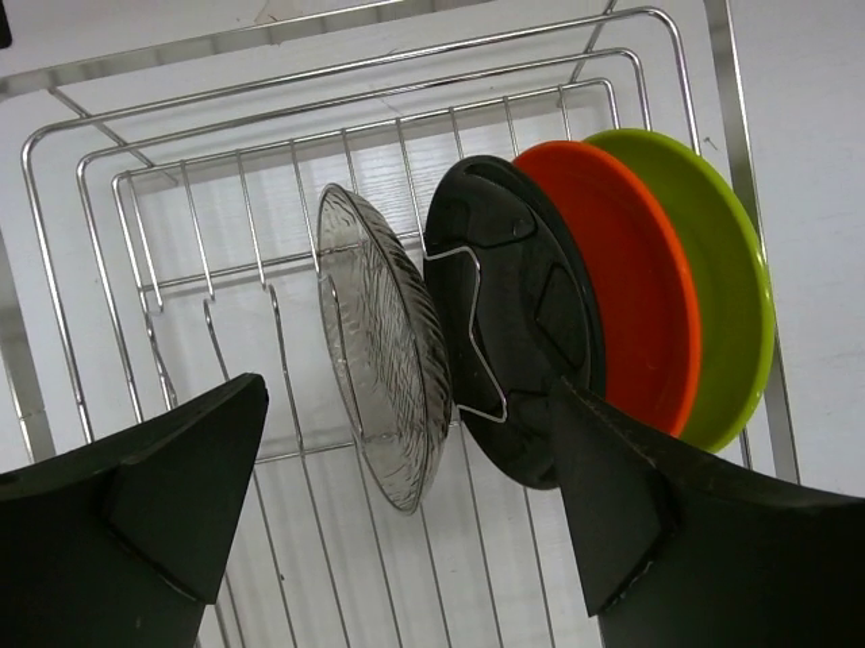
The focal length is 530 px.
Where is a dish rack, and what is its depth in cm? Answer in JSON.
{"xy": [196, 293], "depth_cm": 31.4}
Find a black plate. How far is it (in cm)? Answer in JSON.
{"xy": [538, 334], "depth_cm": 20.8}
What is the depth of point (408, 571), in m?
0.333
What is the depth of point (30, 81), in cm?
20.3
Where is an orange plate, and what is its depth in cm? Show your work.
Pixel: (629, 243)
Edge pixels: (573, 142), (684, 424)
Size in the image = sqrt((684 - 573)**2 + (424 - 142)**2) = 303 px
Physical size ~ 11.5 cm
Depth = focal length * physical size / size in the image = 530 * 11.5 / 303 = 20.1 cm
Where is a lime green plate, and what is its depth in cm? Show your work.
Pixel: (707, 215)
Edge pixels: (653, 133), (747, 422)
Size in the image = sqrt((747 - 653)**2 + (422 - 133)**2) = 304 px
Physical size ~ 11.2 cm
Depth = focal length * physical size / size in the image = 530 * 11.2 / 304 = 19.5 cm
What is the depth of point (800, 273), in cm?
32.2
